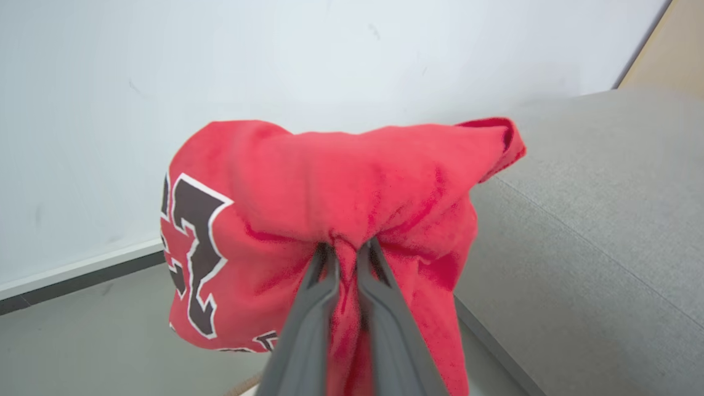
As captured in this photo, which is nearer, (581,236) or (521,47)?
(581,236)

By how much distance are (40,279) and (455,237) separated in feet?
2.439

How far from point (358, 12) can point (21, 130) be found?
0.564 m

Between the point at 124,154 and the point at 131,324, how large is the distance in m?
0.321

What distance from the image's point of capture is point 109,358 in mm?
482

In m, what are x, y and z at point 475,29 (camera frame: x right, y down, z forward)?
(0.296, -0.402, 0.744)

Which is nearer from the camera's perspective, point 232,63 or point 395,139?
point 395,139

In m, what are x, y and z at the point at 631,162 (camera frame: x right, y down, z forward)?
(0.426, -0.055, 0.459)

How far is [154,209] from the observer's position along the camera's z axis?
56.8cm

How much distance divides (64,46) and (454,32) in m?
0.719

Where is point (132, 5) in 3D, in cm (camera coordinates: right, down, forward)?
(-29.0, -25.7, 39.0)

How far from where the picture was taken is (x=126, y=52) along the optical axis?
1.360ft

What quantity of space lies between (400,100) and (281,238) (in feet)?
2.348

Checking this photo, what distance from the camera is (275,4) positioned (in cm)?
48.5

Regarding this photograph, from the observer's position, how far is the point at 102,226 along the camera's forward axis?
531 mm

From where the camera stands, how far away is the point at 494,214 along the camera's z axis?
0.453 meters

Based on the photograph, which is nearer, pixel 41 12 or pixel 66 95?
pixel 41 12

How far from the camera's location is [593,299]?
0.358 metres

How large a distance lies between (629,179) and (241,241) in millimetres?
548

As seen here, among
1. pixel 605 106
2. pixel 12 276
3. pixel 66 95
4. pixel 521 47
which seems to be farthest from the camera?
pixel 521 47

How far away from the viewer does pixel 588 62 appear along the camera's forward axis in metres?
1.127

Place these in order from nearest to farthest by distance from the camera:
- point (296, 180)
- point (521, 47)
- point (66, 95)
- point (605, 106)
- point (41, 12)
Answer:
point (296, 180) → point (41, 12) → point (66, 95) → point (605, 106) → point (521, 47)

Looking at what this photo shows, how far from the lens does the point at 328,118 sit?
2.198 feet
